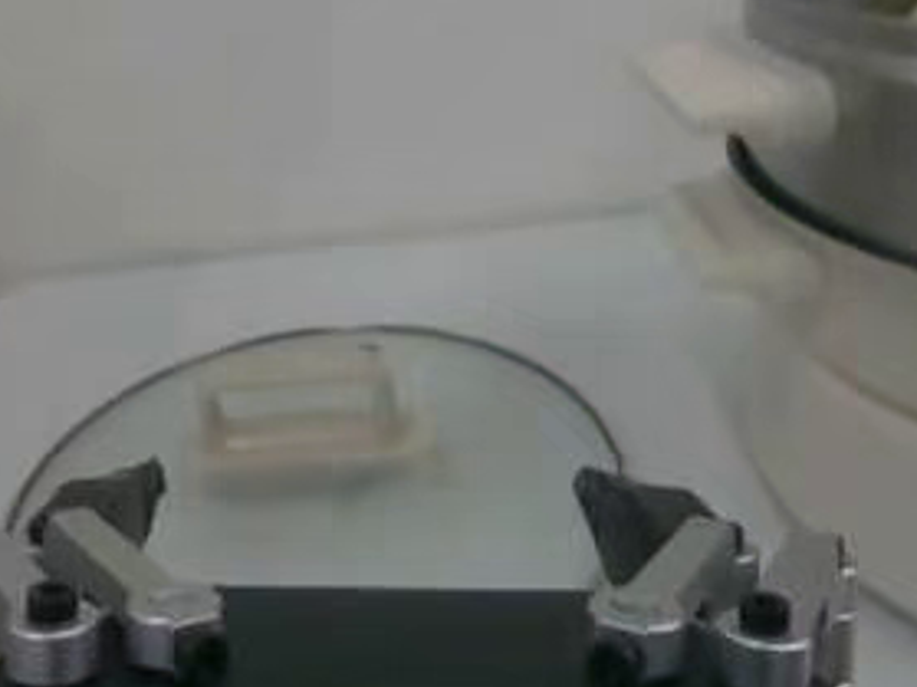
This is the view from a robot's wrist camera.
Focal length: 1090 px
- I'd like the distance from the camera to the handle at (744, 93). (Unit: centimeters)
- The camera is 34.0 cm from the handle at (744, 93).
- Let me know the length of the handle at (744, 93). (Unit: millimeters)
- It comes to about 67 mm.
